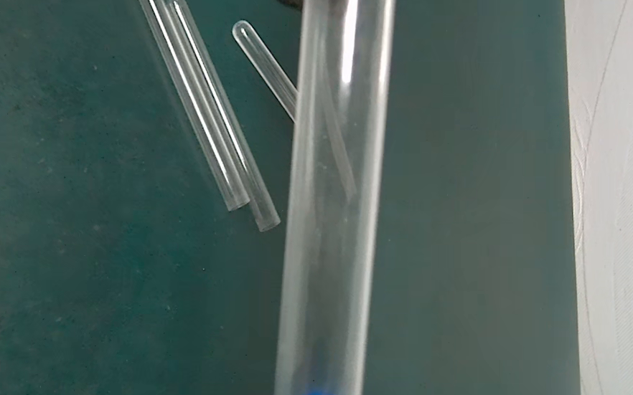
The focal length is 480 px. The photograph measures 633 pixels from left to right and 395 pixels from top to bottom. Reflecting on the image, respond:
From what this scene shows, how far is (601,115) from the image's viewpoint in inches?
23.52

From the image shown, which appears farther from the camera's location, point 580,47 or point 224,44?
point 580,47

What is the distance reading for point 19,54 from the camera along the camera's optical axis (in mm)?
250

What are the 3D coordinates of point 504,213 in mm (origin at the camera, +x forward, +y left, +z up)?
(521, -201, -15)

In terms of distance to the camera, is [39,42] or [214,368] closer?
[39,42]

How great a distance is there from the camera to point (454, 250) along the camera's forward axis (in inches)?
18.24

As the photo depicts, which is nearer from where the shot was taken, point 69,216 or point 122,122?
point 69,216

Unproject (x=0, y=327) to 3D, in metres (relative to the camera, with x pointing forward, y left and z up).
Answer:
(0.236, 0.155, -0.059)

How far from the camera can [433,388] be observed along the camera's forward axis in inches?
16.89

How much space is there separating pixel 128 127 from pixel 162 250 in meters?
0.071

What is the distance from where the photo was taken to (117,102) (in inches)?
11.01

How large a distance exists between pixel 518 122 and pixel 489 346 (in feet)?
0.775

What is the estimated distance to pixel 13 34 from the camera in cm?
24.9

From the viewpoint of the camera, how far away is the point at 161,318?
285 mm

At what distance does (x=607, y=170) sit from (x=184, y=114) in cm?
51.6

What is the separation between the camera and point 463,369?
0.454 m

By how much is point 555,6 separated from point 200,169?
55.6cm
